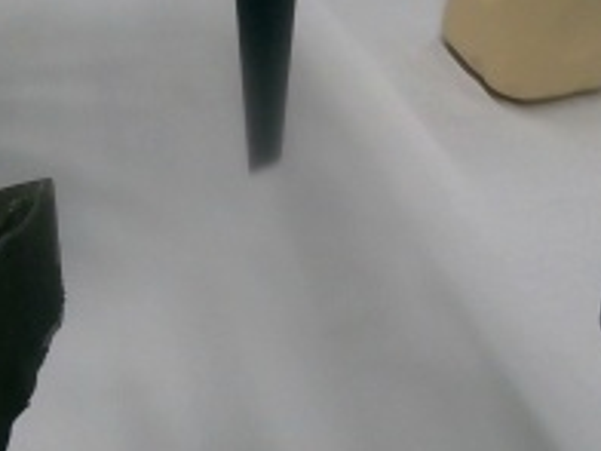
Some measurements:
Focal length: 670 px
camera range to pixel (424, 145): 328 mm
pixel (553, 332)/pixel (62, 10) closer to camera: pixel (553, 332)
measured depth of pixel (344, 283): 268 mm
